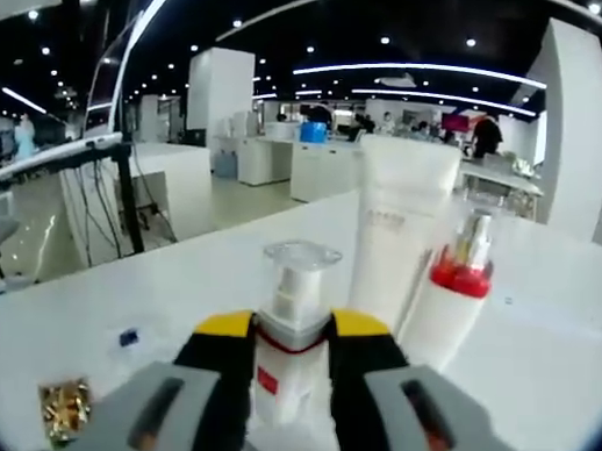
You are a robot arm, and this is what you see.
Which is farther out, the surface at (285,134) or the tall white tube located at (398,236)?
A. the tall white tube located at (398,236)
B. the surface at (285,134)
B
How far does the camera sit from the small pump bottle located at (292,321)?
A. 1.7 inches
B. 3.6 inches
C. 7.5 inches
B
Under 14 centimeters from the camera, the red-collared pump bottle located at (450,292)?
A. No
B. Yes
B
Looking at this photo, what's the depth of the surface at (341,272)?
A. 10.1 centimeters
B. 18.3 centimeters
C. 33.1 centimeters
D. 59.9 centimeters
C
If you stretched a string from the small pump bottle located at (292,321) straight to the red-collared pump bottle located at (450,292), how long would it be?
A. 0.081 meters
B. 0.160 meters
A
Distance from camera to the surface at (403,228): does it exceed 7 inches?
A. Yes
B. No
B
